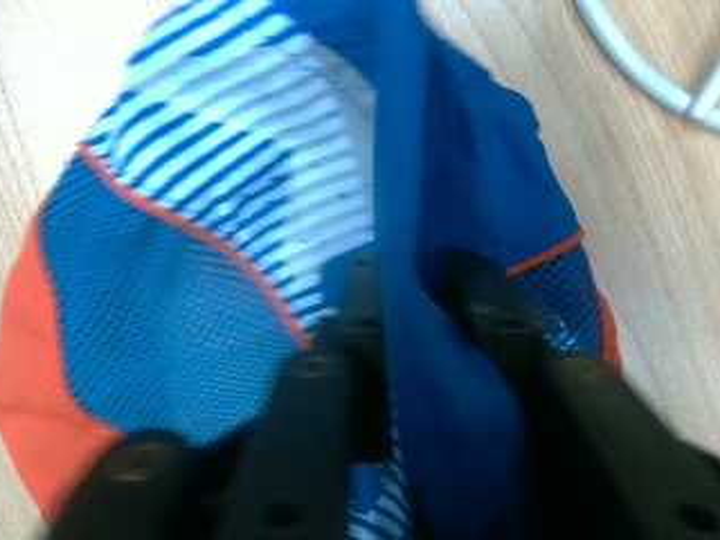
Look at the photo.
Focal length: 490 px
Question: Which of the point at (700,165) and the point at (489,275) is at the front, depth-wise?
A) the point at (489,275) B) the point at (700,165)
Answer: A) the point at (489,275)

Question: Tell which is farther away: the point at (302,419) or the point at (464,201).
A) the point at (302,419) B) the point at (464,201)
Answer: B) the point at (464,201)

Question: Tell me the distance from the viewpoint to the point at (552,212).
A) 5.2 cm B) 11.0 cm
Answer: B) 11.0 cm

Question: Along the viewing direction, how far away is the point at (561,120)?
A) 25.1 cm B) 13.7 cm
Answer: B) 13.7 cm

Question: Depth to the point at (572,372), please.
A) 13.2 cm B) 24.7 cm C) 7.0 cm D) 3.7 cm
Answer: C) 7.0 cm

